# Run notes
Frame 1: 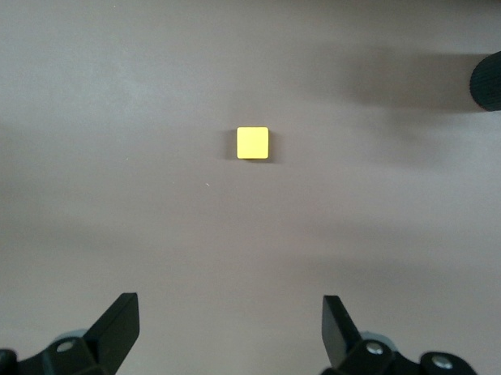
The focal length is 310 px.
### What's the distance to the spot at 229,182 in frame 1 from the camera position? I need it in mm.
Roughly 567 mm

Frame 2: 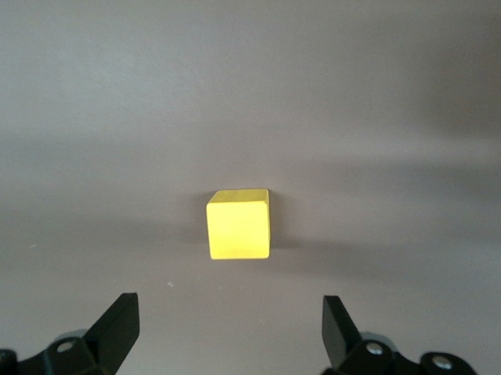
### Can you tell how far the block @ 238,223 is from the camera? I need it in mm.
Roughly 256 mm

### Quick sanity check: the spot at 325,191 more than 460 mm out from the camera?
Nope

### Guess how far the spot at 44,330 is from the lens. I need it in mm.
Roughly 352 mm

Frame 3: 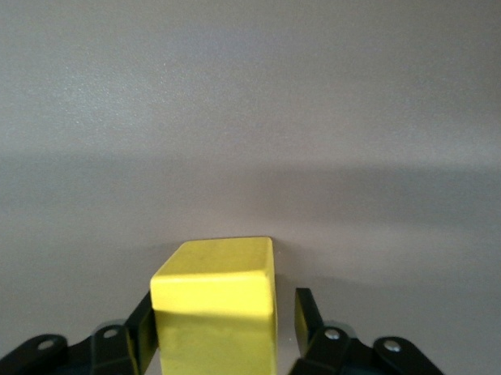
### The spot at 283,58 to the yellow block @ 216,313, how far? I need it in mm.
Roughly 124 mm

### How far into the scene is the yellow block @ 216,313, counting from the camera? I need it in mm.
Roughly 128 mm

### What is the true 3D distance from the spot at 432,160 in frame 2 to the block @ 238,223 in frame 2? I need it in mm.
Roughly 185 mm

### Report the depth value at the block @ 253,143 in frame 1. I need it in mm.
Roughly 506 mm

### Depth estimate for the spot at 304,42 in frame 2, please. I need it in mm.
Roughly 268 mm

